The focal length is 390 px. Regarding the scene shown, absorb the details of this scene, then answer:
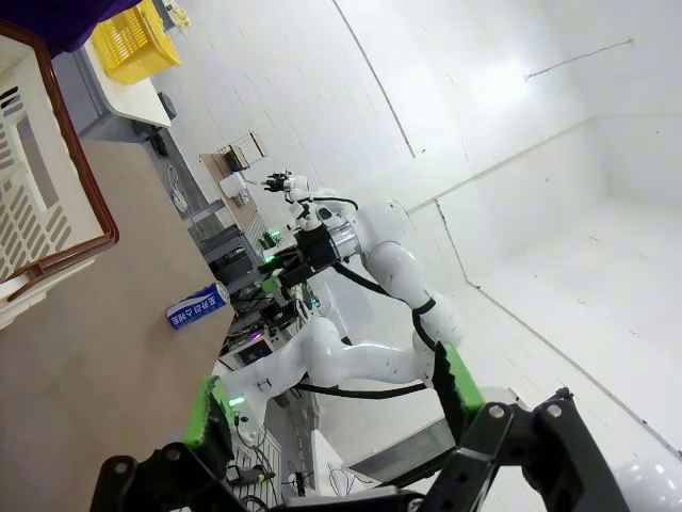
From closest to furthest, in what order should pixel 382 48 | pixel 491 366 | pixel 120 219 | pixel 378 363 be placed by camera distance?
pixel 120 219
pixel 378 363
pixel 491 366
pixel 382 48

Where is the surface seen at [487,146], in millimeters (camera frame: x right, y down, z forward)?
(1793, -1461, 4437)

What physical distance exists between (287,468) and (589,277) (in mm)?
3829

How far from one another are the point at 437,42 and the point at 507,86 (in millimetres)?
1056

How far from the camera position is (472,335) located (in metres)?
4.080

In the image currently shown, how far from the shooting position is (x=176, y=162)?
13.068 feet

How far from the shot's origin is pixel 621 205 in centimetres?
435.1

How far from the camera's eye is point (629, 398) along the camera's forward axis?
2.193 meters

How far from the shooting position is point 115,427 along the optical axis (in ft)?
1.418

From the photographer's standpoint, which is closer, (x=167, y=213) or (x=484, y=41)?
(x=167, y=213)

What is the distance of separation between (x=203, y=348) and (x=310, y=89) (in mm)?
3875

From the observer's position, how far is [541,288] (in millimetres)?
4019

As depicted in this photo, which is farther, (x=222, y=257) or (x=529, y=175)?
(x=529, y=175)

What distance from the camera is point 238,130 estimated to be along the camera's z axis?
4.116 m

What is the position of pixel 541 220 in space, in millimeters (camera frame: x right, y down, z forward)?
(2730, -602, 4819)

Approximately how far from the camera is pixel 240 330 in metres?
3.033

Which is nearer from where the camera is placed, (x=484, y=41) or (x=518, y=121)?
(x=484, y=41)

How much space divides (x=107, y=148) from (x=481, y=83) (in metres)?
4.497

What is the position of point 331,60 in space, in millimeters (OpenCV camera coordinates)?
(-133, -2303, 3954)

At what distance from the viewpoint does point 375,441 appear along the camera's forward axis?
341.9 cm

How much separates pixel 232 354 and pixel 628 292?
3.777 m

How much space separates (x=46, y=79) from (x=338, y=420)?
13.646 feet

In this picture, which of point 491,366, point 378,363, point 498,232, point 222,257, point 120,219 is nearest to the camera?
point 120,219
